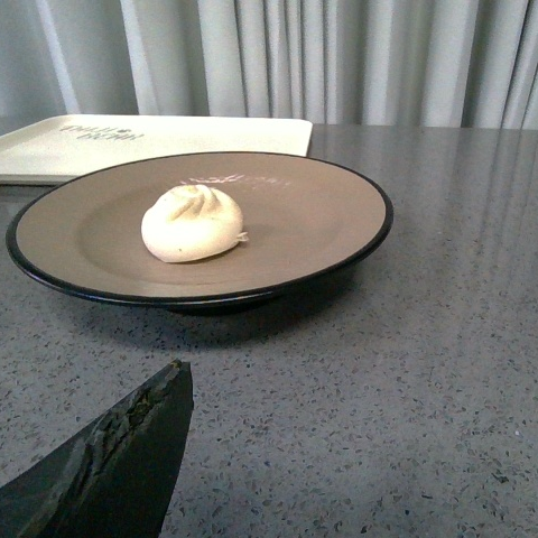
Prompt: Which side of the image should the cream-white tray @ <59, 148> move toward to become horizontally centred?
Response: Right.

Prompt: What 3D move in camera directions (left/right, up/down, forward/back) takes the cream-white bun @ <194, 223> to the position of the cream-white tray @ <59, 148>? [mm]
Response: Left 266 millimetres, then up 132 millimetres, then forward 312 millimetres.

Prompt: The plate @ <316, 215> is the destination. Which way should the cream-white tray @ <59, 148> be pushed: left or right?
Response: Right.

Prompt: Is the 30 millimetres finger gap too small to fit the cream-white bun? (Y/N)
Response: Y.

